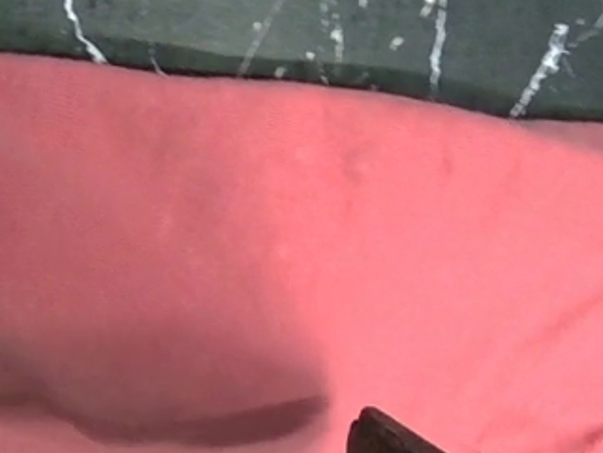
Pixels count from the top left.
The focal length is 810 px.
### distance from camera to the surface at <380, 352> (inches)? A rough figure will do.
About 7in.

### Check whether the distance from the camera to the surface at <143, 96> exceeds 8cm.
Yep.

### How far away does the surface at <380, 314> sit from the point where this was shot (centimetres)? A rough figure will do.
About 18cm.

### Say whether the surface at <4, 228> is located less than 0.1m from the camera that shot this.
Nope.

